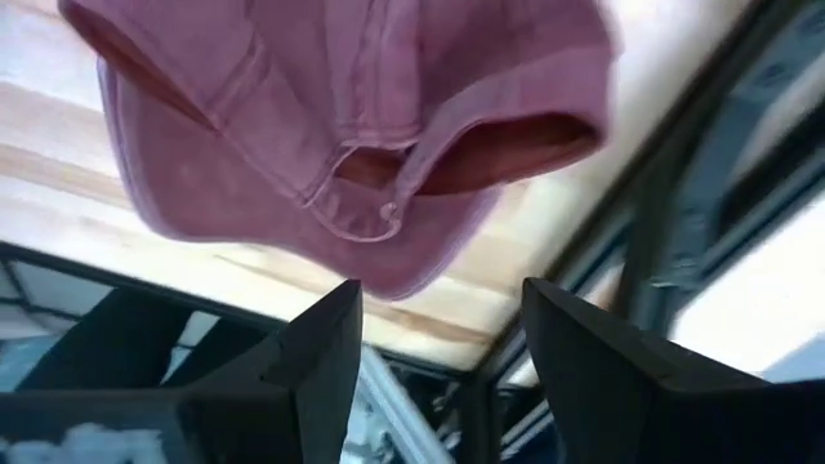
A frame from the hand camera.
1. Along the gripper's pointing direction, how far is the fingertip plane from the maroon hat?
8.7 centimetres.
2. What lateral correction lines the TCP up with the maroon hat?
Left 4.5 centimetres.
